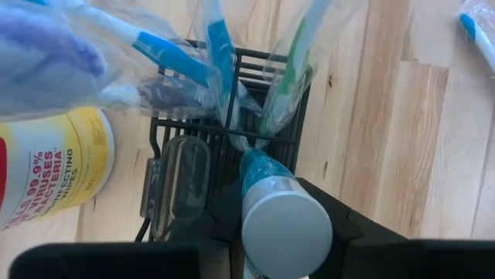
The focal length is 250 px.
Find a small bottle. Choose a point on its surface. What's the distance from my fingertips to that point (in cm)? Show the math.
Where the fingertips would meet: at (272, 185), depth ≈ 11.0 cm
Small bottle: at (286, 219), depth ≈ 6.5 cm
Forward = object depth - fingertip depth = 6.5 - 11.0 = -4.5 cm
Right of the fingertips ≈ 0.0 cm
Down from the fingertips ≈ 0.1 cm
Distance = sqrt(forward^2 + right^2 + down^2) = sqrt((-4.5)^2 + 0.0^2 + 0.1^2) = 4.5 cm
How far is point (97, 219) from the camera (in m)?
0.221
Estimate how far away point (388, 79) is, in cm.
21.6
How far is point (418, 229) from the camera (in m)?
0.219
